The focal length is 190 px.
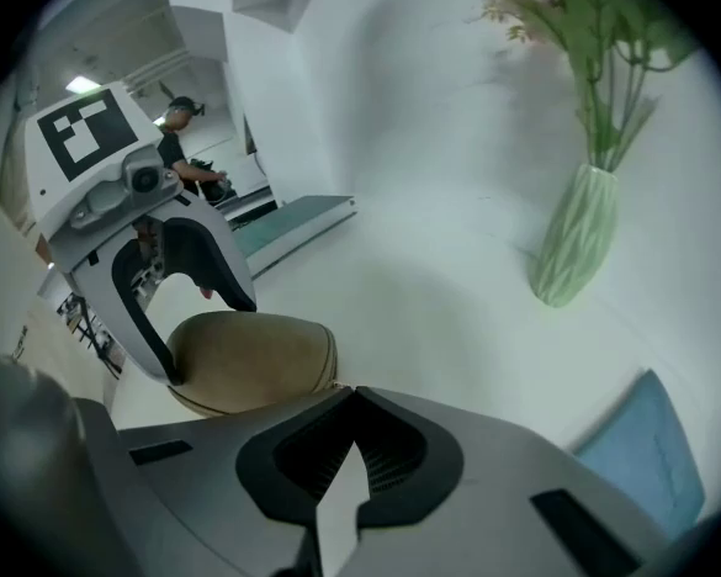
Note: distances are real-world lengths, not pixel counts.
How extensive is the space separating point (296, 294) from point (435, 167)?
0.279 meters

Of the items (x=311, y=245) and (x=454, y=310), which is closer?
(x=454, y=310)

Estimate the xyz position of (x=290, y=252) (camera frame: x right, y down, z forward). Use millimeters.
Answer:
(-113, -59, 288)

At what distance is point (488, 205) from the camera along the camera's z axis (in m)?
0.209

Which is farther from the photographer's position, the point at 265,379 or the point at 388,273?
the point at 388,273

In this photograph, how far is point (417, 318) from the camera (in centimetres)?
15.6

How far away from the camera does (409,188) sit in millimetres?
325

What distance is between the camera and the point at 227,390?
0.314 feet

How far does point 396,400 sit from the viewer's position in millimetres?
83

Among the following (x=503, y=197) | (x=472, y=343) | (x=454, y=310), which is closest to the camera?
(x=472, y=343)

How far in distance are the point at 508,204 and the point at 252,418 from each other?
0.302m

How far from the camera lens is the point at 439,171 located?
0.824 feet

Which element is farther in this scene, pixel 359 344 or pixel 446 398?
pixel 359 344

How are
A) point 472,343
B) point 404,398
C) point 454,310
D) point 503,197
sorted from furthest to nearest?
point 503,197 → point 454,310 → point 472,343 → point 404,398

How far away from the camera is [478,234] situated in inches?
9.15

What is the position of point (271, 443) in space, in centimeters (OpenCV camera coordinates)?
(-2.8, 4.9, 4.5)

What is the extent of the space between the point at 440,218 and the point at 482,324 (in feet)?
0.691

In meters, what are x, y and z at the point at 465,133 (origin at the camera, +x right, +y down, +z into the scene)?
(0.134, -0.200, 0.182)

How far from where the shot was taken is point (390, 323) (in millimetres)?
159

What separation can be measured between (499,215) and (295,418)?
0.290 meters

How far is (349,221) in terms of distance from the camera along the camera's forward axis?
34.1cm

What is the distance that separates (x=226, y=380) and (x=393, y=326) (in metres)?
0.132

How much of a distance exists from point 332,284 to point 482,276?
6.54 inches
